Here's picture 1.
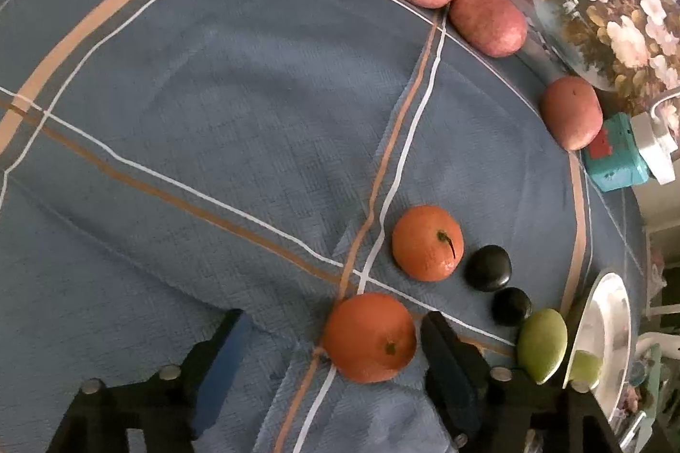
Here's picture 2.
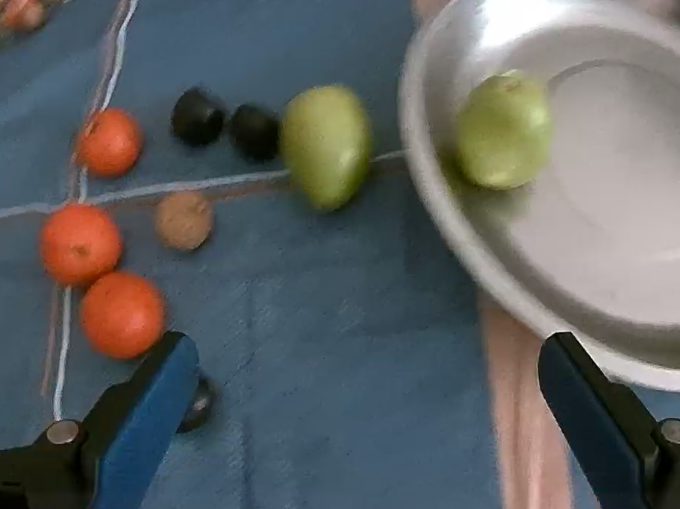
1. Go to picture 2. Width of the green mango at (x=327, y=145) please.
Looks like 1.5 inches.
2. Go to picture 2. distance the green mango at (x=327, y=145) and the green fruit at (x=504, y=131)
It comes to 2.6 inches.
